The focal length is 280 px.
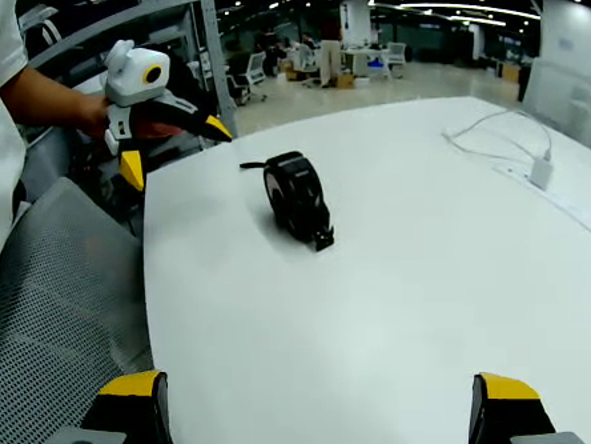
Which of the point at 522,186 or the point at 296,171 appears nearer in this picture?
the point at 296,171

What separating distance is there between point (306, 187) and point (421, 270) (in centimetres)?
14.3

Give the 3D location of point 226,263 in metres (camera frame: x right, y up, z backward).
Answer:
(-0.076, -0.045, -0.302)

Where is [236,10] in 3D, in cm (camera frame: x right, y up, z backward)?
(-121.2, 400.4, -416.1)

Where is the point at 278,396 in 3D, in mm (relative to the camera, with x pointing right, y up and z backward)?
(-15, -128, -180)

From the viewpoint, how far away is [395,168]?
0.432 metres

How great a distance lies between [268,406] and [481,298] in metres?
0.213

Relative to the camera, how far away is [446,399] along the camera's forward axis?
0.510ft

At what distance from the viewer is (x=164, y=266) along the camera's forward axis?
313 millimetres

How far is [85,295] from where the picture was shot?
0.221m

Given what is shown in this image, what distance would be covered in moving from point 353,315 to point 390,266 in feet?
0.231

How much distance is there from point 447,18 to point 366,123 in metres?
5.818

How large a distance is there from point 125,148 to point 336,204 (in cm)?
27.0

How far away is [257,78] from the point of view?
3248 mm

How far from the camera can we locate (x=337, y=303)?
0.244m

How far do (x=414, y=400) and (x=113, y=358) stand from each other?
26.6cm

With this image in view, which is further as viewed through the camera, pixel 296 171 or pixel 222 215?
pixel 222 215

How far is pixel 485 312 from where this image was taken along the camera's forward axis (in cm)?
20.6

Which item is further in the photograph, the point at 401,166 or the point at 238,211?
the point at 401,166

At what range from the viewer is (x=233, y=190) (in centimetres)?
43.3

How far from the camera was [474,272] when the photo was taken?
24.5 centimetres

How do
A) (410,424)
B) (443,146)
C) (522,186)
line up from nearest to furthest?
(410,424) → (522,186) → (443,146)

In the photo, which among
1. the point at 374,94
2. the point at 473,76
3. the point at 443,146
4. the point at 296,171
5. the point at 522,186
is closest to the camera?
the point at 296,171
